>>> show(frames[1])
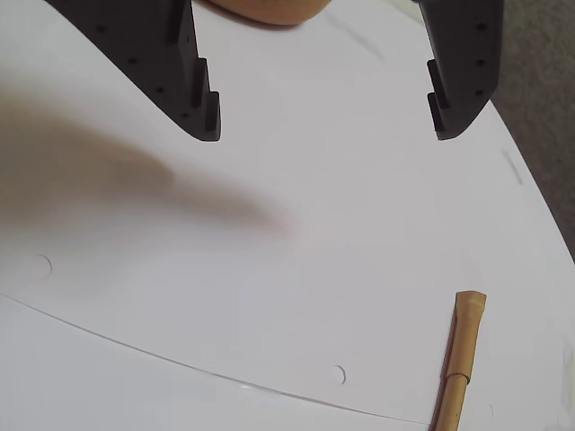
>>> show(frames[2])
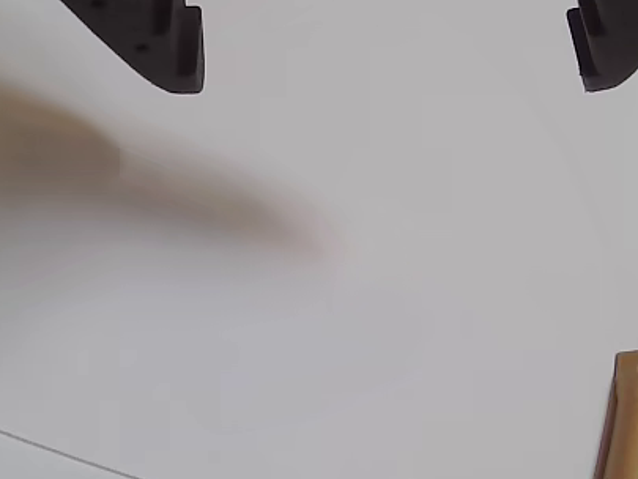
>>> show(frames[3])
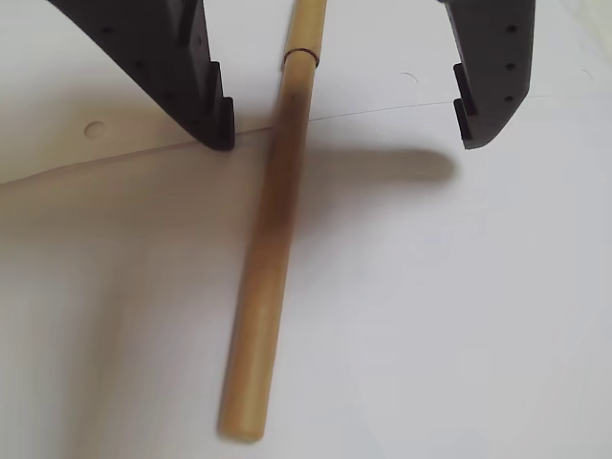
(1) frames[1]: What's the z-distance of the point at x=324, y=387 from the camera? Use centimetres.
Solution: 12.0 cm
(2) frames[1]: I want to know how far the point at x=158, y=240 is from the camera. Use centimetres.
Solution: 11.7 cm
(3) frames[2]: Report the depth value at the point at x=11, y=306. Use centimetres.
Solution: 10.9 cm
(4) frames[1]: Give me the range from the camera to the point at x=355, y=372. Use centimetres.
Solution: 12.9 cm
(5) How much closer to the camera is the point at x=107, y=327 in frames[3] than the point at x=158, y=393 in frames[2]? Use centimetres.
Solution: 3.2 cm
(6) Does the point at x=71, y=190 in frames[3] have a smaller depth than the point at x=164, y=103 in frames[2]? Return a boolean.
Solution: true
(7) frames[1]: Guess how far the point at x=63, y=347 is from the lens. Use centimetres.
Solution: 8.9 cm
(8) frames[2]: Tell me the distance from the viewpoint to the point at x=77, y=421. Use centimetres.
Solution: 10.7 cm
